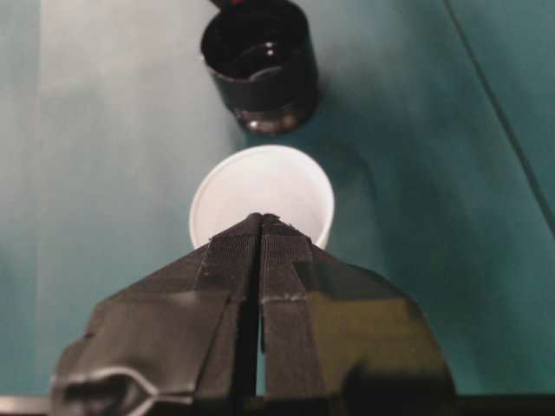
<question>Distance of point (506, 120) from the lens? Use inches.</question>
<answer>approximately 14.0 inches</answer>
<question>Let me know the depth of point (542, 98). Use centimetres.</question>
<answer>approximately 35.6 centimetres</answer>
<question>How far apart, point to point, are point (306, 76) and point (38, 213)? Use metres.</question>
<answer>approximately 0.218 metres</answer>
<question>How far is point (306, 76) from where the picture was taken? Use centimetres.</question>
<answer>approximately 35.3 centimetres</answer>
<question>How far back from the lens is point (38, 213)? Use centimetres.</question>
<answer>approximately 39.6 centimetres</answer>
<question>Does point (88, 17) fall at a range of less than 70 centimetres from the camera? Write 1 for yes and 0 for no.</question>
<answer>1</answer>
